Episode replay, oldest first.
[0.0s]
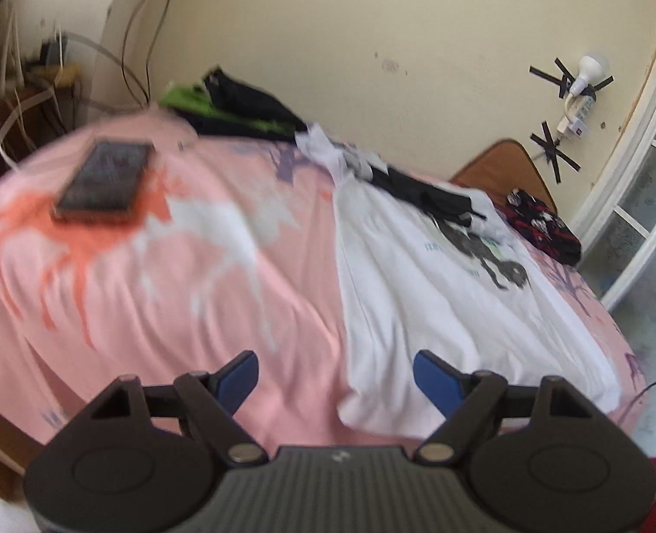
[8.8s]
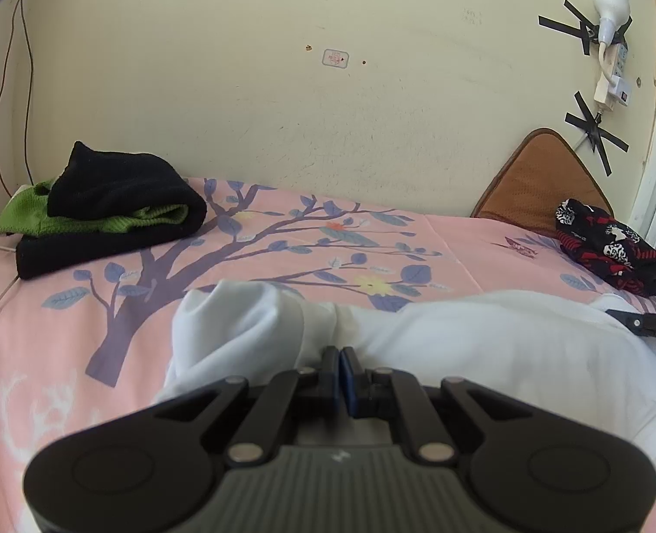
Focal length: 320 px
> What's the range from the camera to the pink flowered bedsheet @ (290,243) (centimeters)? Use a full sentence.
Relative to the camera, the pink flowered bedsheet @ (290,243) sits at a depth of 32.4 centimetres.
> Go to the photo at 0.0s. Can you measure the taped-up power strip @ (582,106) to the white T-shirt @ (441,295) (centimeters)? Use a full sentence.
Between the taped-up power strip @ (582,106) and the white T-shirt @ (441,295), the distance is 78.3 centimetres.
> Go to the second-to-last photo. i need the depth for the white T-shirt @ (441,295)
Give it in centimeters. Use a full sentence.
As far as I can tell, the white T-shirt @ (441,295) is 29.6 centimetres from the camera.
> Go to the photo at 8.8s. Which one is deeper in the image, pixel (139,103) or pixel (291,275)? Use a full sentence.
Of the two, pixel (291,275) and pixel (139,103), the farther is pixel (139,103).
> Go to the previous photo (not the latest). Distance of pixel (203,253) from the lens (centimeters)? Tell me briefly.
Measured from the camera, pixel (203,253) is 23.4 centimetres away.
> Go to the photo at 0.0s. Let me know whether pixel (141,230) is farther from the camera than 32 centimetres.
no
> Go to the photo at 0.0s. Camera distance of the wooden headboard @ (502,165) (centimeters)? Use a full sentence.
In camera coordinates, the wooden headboard @ (502,165) has a depth of 72.7 centimetres.
